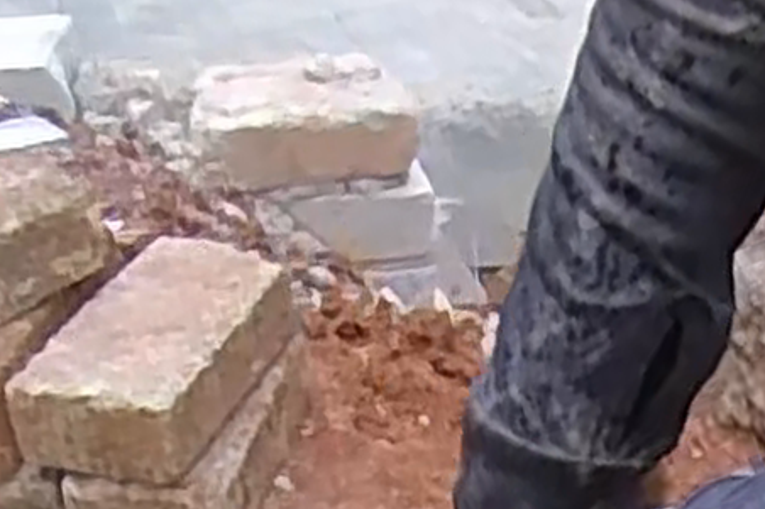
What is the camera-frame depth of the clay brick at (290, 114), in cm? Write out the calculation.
Opposite edges: (190, 134), (416, 112)
Actual size across the view: about 30.1 cm
Size in pixels = sqrt((416 - 190)^2 + (134 - 112)^2) = 227 px
Focal length: about 1320 px
Distance = focal length * actual size / size in pixels = 1320 * 30.1 / 227 = 175.0 cm
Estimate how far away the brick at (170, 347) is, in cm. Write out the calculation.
Opposite edges: (38, 467), (254, 253)
Actual size across the view: about 19.1 cm
Size in pixels = sqrt((254 - 38)^2 + (467 - 253)^2) = 304 px
Distance = focal length * actual size / size in pixels = 1320 * 19.1 / 304 = 82.9 cm
